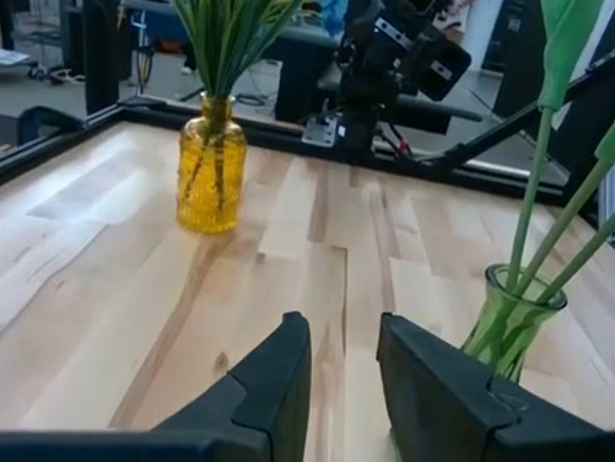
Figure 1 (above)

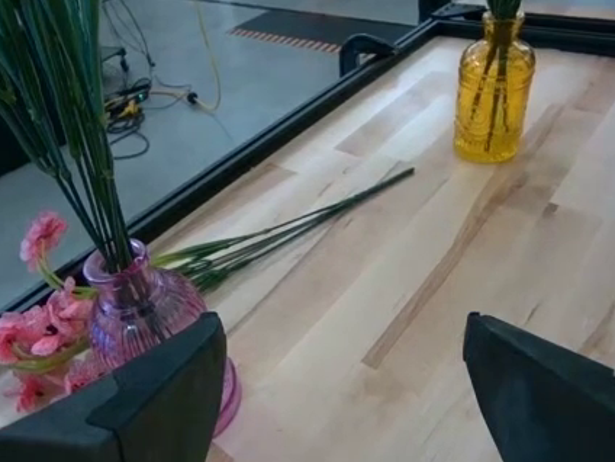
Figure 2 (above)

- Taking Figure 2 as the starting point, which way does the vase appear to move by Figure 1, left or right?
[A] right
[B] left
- [B] left
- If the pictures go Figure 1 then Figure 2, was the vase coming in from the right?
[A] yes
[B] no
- [B] no
